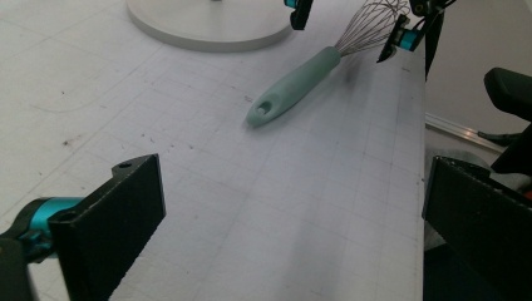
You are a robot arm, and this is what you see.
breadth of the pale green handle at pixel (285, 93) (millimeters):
25
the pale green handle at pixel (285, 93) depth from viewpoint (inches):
9.1
